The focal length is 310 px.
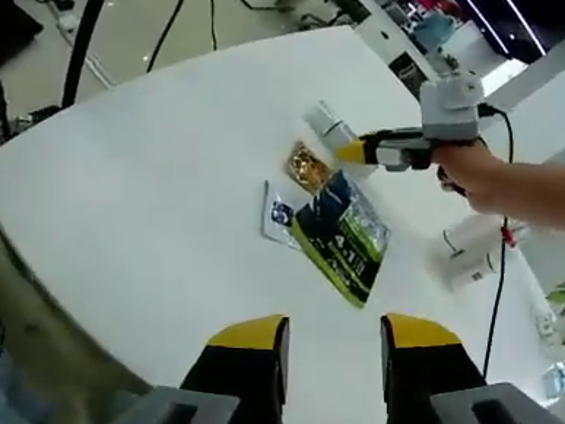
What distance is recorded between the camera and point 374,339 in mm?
284

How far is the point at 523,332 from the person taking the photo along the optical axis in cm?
63.8

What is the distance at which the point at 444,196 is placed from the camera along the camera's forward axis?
660 mm

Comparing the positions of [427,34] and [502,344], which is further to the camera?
[427,34]

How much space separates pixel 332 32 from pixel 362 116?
1.197 ft

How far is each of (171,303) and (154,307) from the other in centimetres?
1.3

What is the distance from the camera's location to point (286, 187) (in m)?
0.31

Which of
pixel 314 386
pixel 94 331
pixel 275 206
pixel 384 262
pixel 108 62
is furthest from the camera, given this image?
pixel 108 62

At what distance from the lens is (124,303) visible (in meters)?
0.17

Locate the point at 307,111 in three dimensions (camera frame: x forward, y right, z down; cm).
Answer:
(41.8, 3.3, -14.0)

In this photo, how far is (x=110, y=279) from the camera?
165 millimetres

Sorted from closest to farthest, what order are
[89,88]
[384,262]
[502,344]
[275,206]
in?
[275,206]
[384,262]
[502,344]
[89,88]

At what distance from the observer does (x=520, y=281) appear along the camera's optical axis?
0.88 metres

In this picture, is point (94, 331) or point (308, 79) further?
point (308, 79)

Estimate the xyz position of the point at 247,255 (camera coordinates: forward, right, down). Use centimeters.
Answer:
(24.3, -2.8, 3.4)

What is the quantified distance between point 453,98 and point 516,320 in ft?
2.37

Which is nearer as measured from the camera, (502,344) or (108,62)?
(502,344)

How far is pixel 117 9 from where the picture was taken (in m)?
1.28

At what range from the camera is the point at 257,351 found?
89mm

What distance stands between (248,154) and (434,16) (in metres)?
4.37

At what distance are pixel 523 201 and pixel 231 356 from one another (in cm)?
32.5

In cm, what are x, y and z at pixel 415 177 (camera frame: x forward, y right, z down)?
(58.1, 26.7, -6.6)

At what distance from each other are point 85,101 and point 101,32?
1.45 metres
